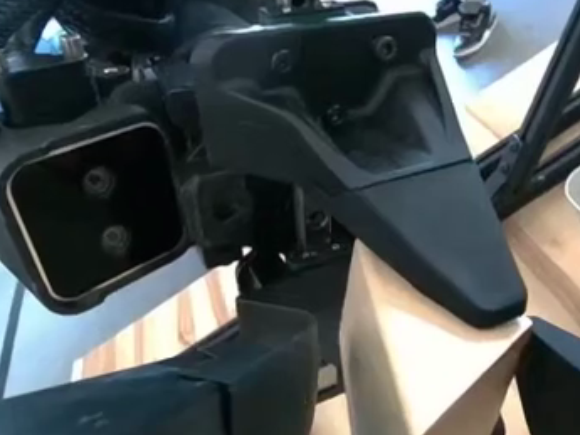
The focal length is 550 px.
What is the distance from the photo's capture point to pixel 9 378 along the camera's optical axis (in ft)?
8.012

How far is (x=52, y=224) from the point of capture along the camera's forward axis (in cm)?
13.9

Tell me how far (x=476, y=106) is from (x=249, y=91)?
548 millimetres

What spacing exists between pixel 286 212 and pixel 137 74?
0.180 feet

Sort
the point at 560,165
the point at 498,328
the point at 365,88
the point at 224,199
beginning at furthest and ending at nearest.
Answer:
the point at 560,165 > the point at 224,199 > the point at 365,88 > the point at 498,328

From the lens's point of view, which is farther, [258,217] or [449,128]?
[258,217]

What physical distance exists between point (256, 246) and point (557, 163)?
0.407 m

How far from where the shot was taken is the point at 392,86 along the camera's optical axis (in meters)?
0.127

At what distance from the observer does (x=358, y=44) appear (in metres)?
0.124

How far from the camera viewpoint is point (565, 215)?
1.479 feet

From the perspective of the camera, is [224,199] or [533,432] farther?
[224,199]

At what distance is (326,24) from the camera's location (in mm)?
121

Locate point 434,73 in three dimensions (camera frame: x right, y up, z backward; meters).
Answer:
(0.034, 0.034, -0.126)

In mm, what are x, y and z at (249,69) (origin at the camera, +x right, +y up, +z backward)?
(-8, 31, -120)

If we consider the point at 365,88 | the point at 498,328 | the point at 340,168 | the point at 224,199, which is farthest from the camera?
the point at 224,199

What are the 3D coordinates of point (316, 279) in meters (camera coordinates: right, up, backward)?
(0.008, -0.018, -0.154)

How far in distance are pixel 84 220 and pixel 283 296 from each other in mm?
53

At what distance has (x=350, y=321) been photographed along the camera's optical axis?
4.33 inches

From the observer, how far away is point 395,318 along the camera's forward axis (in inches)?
3.58

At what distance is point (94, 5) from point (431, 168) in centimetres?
12.0

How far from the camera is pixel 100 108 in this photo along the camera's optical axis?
0.148 meters

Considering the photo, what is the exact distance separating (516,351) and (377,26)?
0.078 metres
